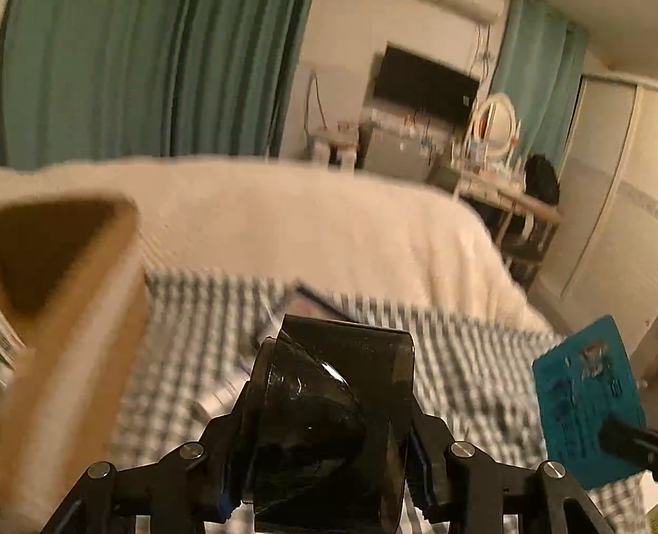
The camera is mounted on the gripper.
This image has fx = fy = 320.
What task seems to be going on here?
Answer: Picking up items, possibly to pack in a box.
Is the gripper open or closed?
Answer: The gripper is partly open, with its jaws on either side of a shiny black object.
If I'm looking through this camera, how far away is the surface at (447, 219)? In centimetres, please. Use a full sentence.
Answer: In this image, the depth of the surface at (447, 219) is roughly 61 cm.
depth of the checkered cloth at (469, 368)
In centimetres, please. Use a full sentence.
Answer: The camera is separated from the checkered cloth at (469, 368) by 34 cm.
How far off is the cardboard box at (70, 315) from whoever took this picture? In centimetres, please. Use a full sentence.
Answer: In this image, the depth of the cardboard box at (70, 315) is roughly 15 cm.
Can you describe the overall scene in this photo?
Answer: This is a bedroom seen from a low angle, with a bed under a fluffy cream cover and a black-and-white checkered cloth in front of it. A brown box is on the left, and a gripper is in the foreground with a shiny black object at its jaws. Behind the bed are green curtains, a dark wall-mounted screen, a table with a round mirror, and a pale wardrobe.
